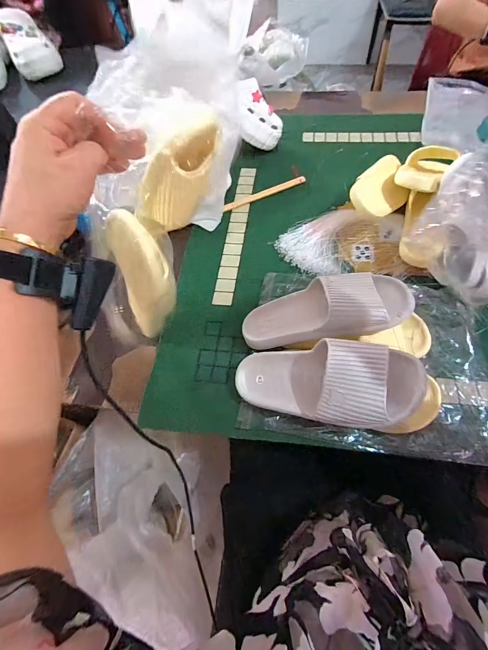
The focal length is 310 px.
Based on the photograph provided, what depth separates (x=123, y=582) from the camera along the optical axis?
60.7 centimetres

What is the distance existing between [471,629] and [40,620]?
28.8 cm

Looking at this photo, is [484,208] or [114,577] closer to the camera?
[484,208]

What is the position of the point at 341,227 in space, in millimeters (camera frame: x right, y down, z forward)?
(208, -207, 613)

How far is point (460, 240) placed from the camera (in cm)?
46.7

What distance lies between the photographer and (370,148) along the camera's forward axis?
745 mm

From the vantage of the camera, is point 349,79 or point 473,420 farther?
point 349,79

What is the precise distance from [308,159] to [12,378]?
0.760m

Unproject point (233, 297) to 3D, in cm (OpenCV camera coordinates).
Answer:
(-1.4, -6.0, 60.5)

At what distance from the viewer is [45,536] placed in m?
0.243

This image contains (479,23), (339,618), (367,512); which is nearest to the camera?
(339,618)

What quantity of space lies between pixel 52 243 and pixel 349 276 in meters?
0.381

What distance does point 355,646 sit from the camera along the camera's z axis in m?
0.236

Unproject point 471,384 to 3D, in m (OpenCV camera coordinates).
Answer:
(0.361, 0.090, 0.459)

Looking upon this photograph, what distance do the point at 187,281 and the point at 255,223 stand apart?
0.666 ft

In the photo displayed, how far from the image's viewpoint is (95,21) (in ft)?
3.012

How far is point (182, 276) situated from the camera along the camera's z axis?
0.632m

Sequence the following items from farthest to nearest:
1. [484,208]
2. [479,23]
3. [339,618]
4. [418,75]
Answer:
[418,75], [479,23], [484,208], [339,618]

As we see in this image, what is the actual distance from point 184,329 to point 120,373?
0.456ft

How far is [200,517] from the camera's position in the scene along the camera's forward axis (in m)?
0.713

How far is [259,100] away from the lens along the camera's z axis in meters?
0.678

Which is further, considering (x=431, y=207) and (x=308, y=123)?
(x=308, y=123)

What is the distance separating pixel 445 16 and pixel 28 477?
123.9cm
